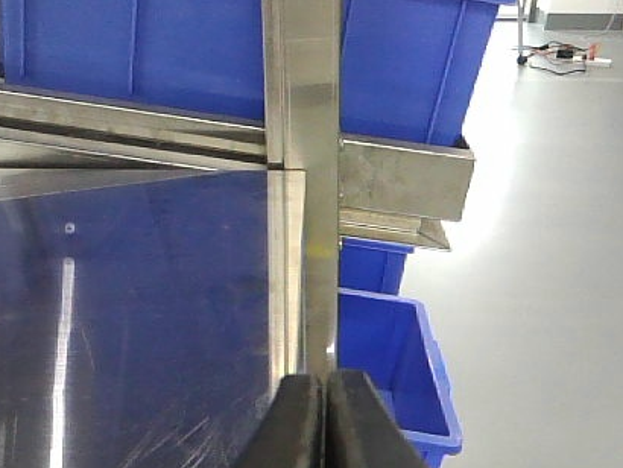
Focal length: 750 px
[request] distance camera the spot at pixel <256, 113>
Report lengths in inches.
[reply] It's roughly 28.7 in from the lens.
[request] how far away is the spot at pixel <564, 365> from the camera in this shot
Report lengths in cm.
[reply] Around 171.8 cm.
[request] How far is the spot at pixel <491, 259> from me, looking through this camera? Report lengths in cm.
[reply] Estimated at 217.6 cm.
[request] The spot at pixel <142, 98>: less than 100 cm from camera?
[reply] yes
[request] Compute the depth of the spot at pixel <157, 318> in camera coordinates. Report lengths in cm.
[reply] Close to 43.1 cm.
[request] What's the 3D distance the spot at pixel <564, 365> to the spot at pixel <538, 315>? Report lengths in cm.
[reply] My estimate is 21.1 cm.
